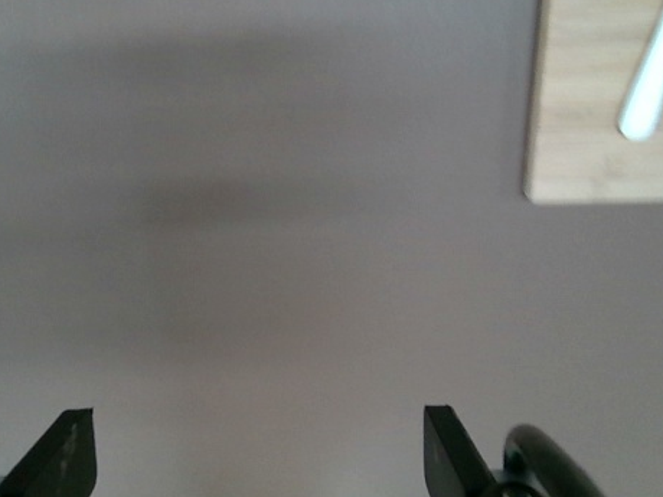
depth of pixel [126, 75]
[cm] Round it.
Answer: ~39 centimetres
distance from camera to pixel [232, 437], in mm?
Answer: ~530 millimetres
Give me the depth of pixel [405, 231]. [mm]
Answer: ~443 millimetres
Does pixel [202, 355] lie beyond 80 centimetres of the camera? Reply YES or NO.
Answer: NO
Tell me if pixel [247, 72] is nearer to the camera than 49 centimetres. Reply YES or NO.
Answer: YES
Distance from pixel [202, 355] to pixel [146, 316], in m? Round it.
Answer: ~0.06 metres
